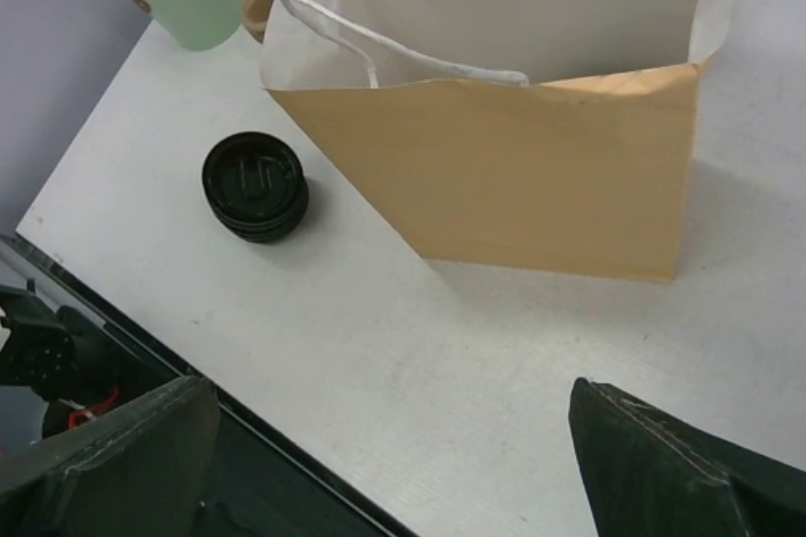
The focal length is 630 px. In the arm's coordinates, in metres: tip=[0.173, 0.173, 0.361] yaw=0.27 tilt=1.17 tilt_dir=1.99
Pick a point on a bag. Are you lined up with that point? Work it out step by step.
Bag: at (532, 165)
Where the gripper would land, going straight down: (553, 420)
Error right in the picture ~ 0.020 m, after correcting for the viewing angle (in raw pixels, the point is left of the landing spot)
Error up in the picture ~ 0.123 m
Picture right, in the arm's axes = (cos(yaw), sin(yaw)) = (cos(0.27), sin(0.27)) = (0.964, 0.267)
Picture up, in the arm's axes = (-sin(yaw), cos(yaw)) = (-0.267, 0.964)
Move = error right * picture right + error up * picture up = 0.020 * (0.964, 0.267) + 0.123 * (-0.267, 0.964) = (-0.014, 0.124) m
Target = tip + move = (0.173, 0.173) + (-0.014, 0.124) = (0.159, 0.297) m
Length of the move = sqrt((-0.014)**2 + 0.124**2) = 0.125 m
Lined up (within 0.02 m)? 0.125 >= 0.02, so no
